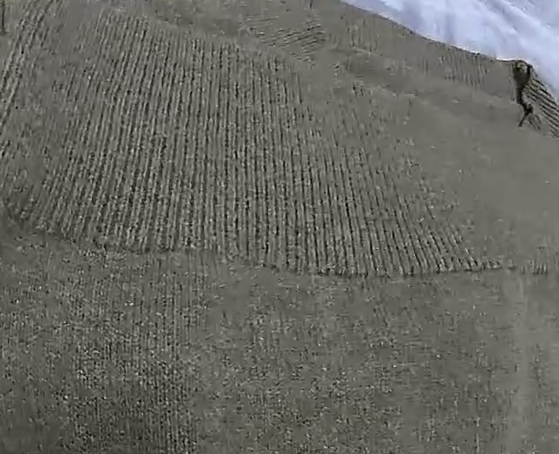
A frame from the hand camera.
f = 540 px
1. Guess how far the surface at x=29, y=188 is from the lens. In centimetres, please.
Estimated at 11.6 cm.
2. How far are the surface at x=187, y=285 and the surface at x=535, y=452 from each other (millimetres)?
My estimate is 120 mm.
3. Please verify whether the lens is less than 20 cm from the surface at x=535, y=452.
Yes
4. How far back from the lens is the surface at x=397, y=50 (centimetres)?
Roughly 21.8 cm.
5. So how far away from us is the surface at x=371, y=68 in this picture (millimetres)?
I'd say 203 mm.
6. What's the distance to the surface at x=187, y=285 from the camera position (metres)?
Its depth is about 0.125 m.
